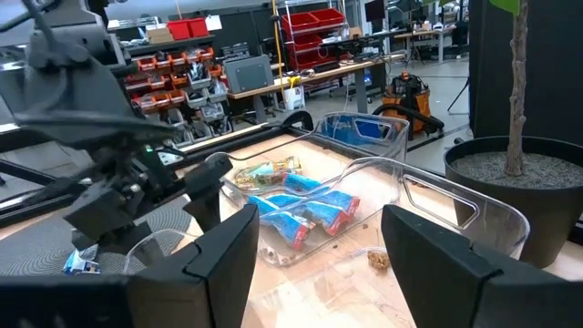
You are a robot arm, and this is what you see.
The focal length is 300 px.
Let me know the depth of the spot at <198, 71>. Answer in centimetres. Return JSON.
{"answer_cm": 208.9}
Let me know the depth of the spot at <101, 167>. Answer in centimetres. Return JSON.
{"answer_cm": 26.6}
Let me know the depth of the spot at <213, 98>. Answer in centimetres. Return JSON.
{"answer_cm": 214.1}
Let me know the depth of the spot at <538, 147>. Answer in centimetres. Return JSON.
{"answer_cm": 30.1}
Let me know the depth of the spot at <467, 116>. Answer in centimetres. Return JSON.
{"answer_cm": 299.7}
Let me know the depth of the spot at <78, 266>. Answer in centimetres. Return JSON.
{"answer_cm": 37.5}
